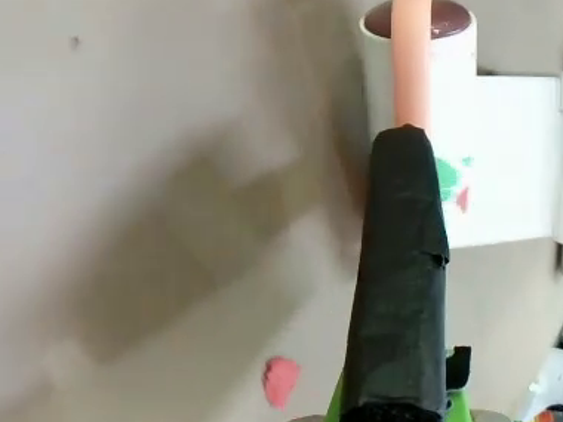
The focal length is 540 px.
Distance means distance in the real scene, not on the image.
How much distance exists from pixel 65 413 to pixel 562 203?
0.950 feet

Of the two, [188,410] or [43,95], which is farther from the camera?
[188,410]

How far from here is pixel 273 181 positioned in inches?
7.81

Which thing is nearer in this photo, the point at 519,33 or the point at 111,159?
the point at 111,159

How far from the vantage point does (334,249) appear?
0.771 ft

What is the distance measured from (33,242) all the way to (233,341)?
0.09 m

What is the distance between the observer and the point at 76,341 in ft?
0.46

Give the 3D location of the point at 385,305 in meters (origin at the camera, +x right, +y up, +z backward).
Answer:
(0.022, -0.020, -0.112)

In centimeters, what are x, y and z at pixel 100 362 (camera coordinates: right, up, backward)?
(-5.4, -4.3, -14.7)

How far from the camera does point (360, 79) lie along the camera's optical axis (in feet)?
0.78

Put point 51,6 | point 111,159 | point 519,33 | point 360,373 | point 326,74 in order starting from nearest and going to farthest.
point 360,373 → point 51,6 → point 111,159 → point 326,74 → point 519,33

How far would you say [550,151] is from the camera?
11.62 inches

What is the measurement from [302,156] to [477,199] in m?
0.14

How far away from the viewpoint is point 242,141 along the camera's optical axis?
0.18m

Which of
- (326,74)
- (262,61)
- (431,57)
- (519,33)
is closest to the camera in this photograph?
(431,57)

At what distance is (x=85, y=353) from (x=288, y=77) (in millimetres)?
120

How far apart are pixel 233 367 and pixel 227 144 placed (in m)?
0.08

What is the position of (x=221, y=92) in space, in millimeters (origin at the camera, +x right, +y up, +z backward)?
(-20, 39, -173)

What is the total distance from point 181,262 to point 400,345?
0.09 m

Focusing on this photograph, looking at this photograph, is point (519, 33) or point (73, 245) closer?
point (73, 245)

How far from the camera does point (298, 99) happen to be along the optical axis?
0.20 meters

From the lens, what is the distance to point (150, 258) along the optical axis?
0.16 meters

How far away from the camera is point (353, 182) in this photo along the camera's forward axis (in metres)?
0.24
